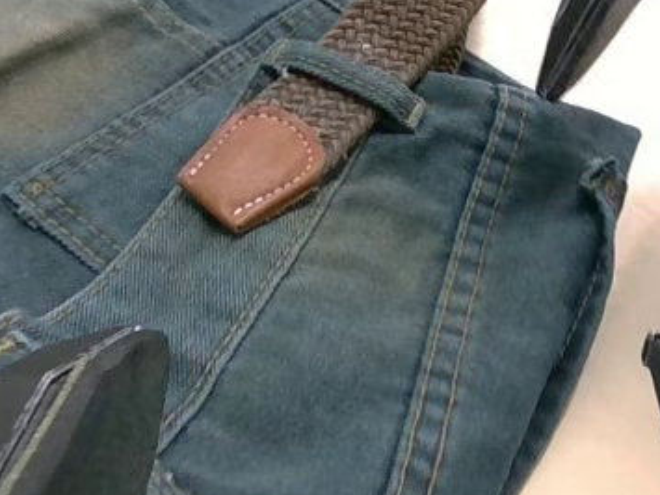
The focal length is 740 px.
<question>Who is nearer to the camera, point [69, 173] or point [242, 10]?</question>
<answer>point [69, 173]</answer>
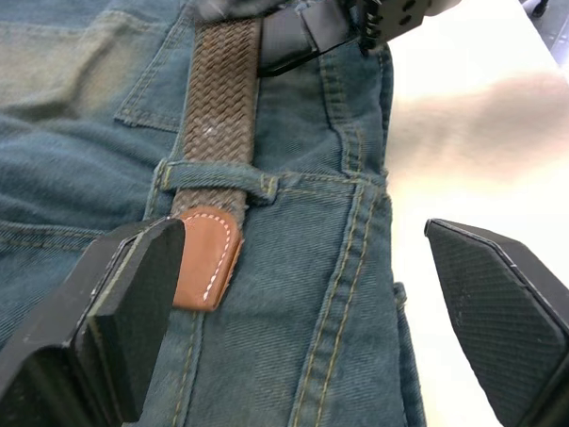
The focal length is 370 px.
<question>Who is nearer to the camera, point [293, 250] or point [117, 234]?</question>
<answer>point [117, 234]</answer>
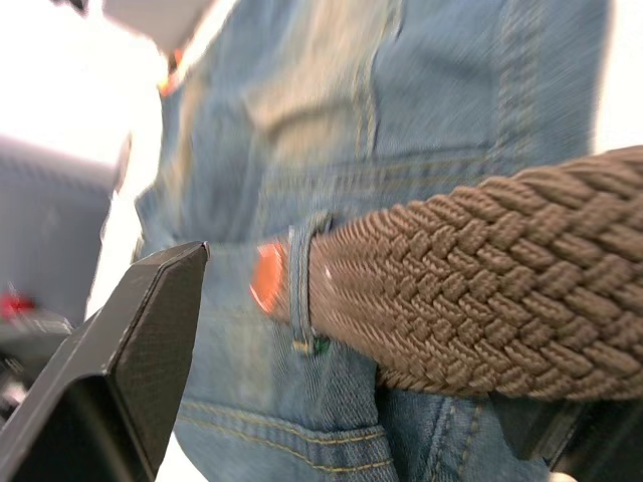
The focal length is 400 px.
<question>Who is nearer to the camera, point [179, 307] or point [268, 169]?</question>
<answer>point [179, 307]</answer>
